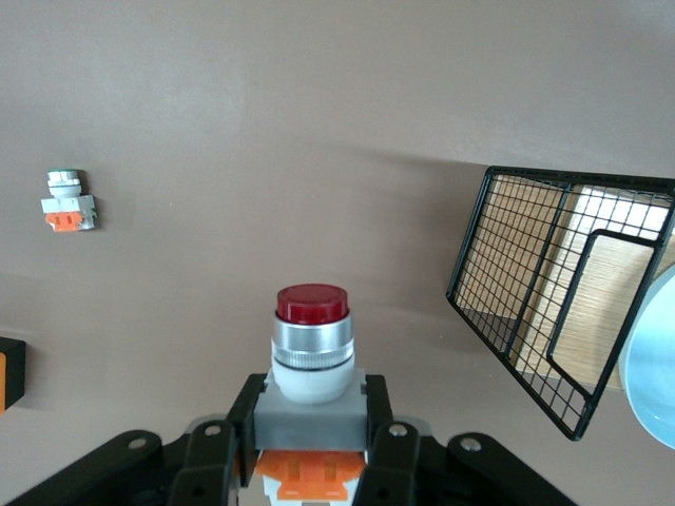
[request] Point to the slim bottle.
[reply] slim bottle not visible
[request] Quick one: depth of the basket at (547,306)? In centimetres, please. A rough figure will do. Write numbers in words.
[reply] twenty-nine centimetres
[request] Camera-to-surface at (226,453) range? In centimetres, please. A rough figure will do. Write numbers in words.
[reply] ten centimetres
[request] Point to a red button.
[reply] (310,349)
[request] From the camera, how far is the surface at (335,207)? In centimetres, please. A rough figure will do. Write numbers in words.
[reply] forty-five centimetres
